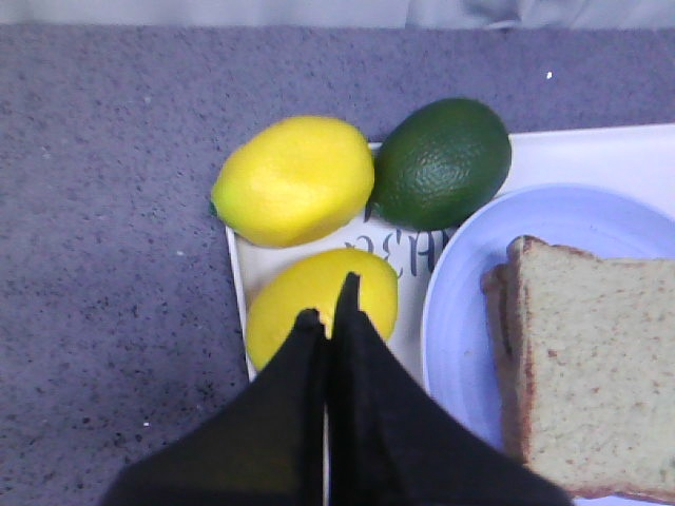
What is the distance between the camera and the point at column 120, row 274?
10.4 inches.
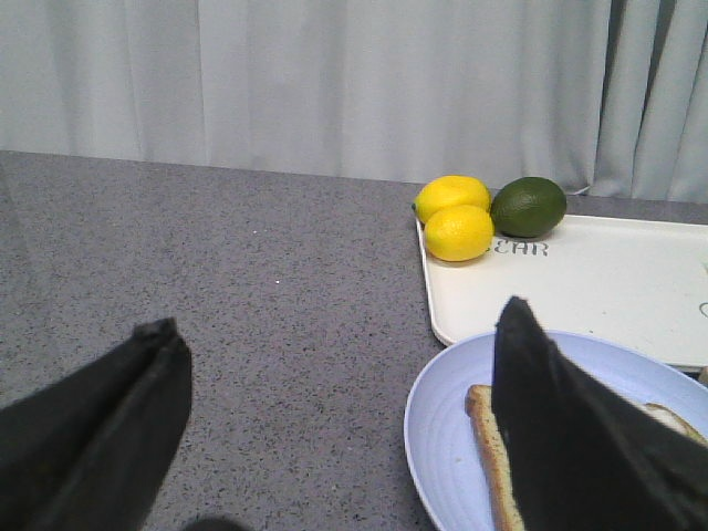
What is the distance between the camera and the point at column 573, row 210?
27.5 inches.
